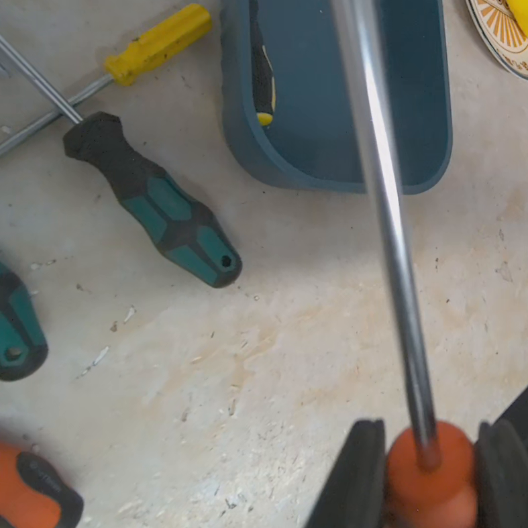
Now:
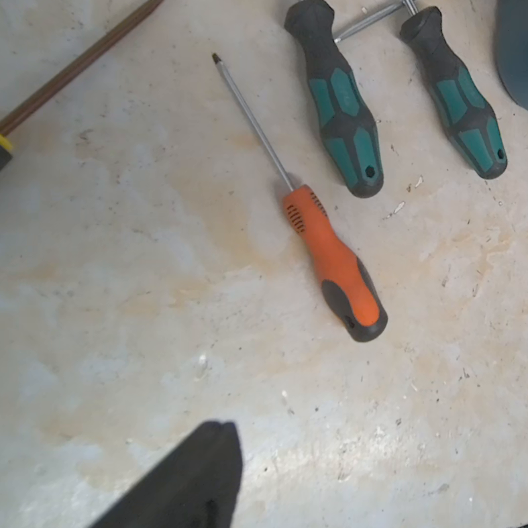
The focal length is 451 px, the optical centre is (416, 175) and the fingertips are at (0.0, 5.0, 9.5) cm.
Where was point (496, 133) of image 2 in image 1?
[217, 240]
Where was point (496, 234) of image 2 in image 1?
[255, 334]
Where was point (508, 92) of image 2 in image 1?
[249, 172]
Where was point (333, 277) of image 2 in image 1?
out of view
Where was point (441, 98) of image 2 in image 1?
[135, 217]
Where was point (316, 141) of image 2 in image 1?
out of view
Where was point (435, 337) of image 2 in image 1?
[179, 483]
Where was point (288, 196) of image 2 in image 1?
out of view
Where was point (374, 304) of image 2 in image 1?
[51, 504]
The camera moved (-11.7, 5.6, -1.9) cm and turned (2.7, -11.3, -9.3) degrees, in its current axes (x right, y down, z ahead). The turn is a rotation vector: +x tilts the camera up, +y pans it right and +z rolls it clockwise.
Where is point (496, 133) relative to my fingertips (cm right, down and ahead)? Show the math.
In image 1: (217, 240)
Lens distortion: small
Corrected for the turn = (217, 240) rotated by (-2.7, 11.3, 9.3) degrees = (306, 233)
Disparity in x = 306 - 496 = -190 px
Pixels from centre = 306 - 416 = -110 px
Depth = (focal length * move right - pixels from centre * move ahead) / disparity = (451 * (-11.7) - (-110) * (-1.9)) / (-190) = (-5276.7 - 209) / (-190) = -5485.7 / (-190) = 28.9 cm
Right of the camera ≈ 5.2 cm
Down from the camera ≈ -2.5 cm
From the fingertips = (right, down, depth) - fingertips = (5.2, -2.5, 28.9) - (0.0, 5.0, 9.5) = (5.2, -7.5, 19.4) cm
Would the fingertips close on that exact spot? no
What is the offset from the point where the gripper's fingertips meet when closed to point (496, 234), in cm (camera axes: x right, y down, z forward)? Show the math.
In image 1: (255, 334)
Lens distortion: small
Corrected for the turn = (255, 334) rotated by (-2.7, 11.3, 9.3) degrees = (324, 329)
Disparity in x = 324 - 496 = -172 px
Pixels from centre = 324 - 416 = -92 px
Depth = (focal length * move right - pixels from centre * move ahead) / disparity = (451 * (-11.7) - (-92) * (-1.9)) / (-172) = (-5276.7 - 174.8) / (-172) = -5451.5 / (-172) = 31.7 cm
Right of the camera ≈ 5.6 cm
Down from the camera ≈ 3.8 cm
From the fingertips = (right, down, depth) - fingertips = (5.6, 3.8, 31.7) - (0.0, 5.0, 9.5) = (5.6, -1.2, 22.2) cm
Would the fingertips close on that exact spot? no
